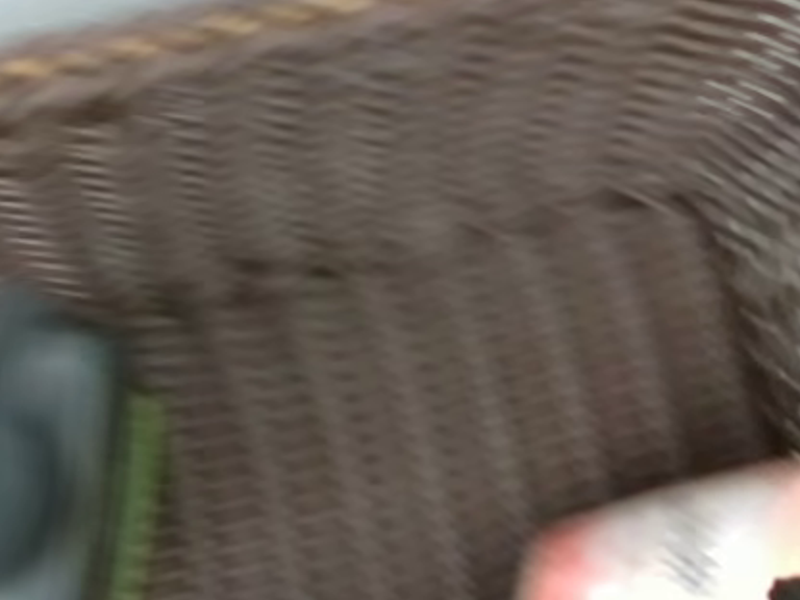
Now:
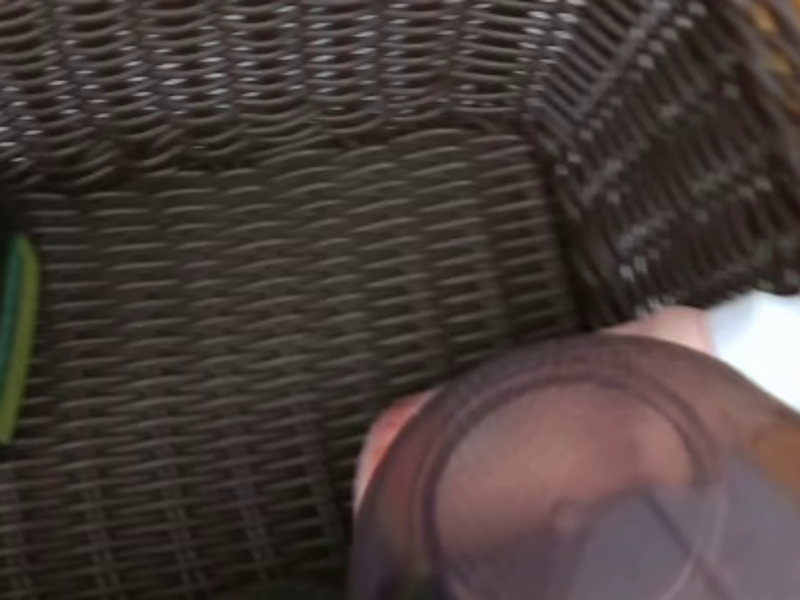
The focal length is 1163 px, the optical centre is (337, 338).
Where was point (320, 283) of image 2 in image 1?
[464, 401]
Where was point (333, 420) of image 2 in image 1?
[489, 558]
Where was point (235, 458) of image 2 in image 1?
out of view
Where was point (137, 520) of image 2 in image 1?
out of view
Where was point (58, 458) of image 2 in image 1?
out of view
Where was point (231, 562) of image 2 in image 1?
out of view
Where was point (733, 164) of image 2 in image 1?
out of view
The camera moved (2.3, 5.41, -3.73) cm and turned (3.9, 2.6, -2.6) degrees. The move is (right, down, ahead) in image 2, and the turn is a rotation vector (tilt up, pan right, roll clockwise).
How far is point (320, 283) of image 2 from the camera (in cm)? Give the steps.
Same point in image 1: (464, 401)
Lens distortion: small
Without the rotation = (464, 401) rotated by (-3.9, -2.6, 2.6) degrees = (407, 485)
Shift in y = 485 - 283 = 202 px
Pixels from centre = 485 - 338 = 147 px
Depth = (focal length × move down - pixels from centre × move ahead) / shift = (1163 × 5.41 - 147 × (-3.73)) / 202 = (6291.83 - (-548.31)) / 202 = 6840.14 / 202 = 33.9 cm
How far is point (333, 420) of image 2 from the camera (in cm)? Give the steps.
Same point in image 1: (489, 558)
Lens distortion: small
Without the rotation = (489, 558) rotated by (-3.9, -2.6, 2.6) degrees = (426, 646)
Shift in y = 646 - 420 = 226 px
Pixels from centre = 646 - 338 = 308 px
Depth = (focal length × move down - pixels from centre × move ahead) / shift = (1163 × 5.41 - 308 × (-3.73)) / 226 = (6291.83 - (-1148.84)) / 226 = 7440.67 / 226 = 32.9 cm
